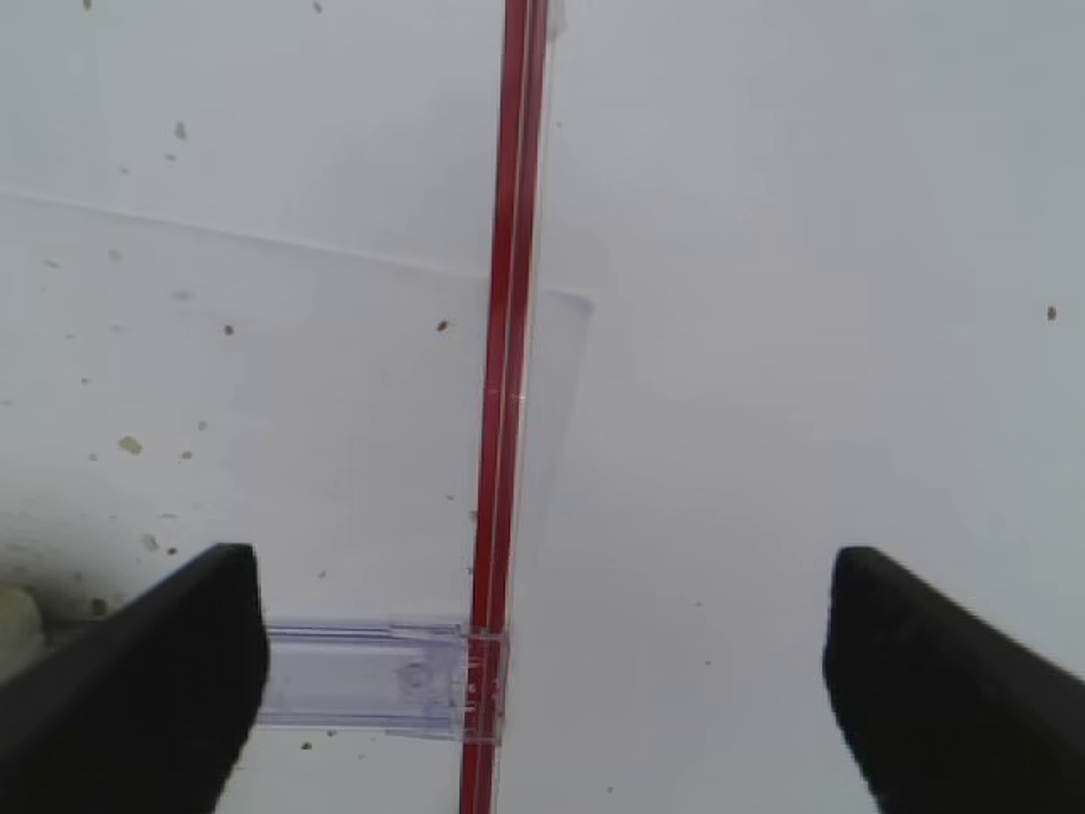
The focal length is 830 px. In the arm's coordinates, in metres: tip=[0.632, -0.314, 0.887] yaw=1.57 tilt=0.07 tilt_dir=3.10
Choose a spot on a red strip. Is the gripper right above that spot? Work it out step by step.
Red strip: at (533, 29)
Where the gripper would land: (542, 372)
Gap right in the image ≈ -0.003 m
Gap up in the image ≈ 0.089 m
Image right, in the arm's axes = (cos(yaw), sin(yaw)) = (cos(1.57), sin(1.57)) = (0.001, 1.000)
Image up, in the arm's axes = (-sin(yaw), cos(yaw)) = (-1.000, 0.001)
Move = gap right * image right + gap up * image up = -0.003 * (0.001, 1.000) + 0.089 * (-1.000, 0.001) = (-0.089, -0.003) m
Target = tip + move = (0.632, -0.314) + (-0.089, -0.003) = (0.543, -0.317) m
Distance to move = sqrt((-0.089)^2 + (-0.003)^2) = 0.089 m
Lined up (within 0.02 m)? 0.089 >= 0.02, so no
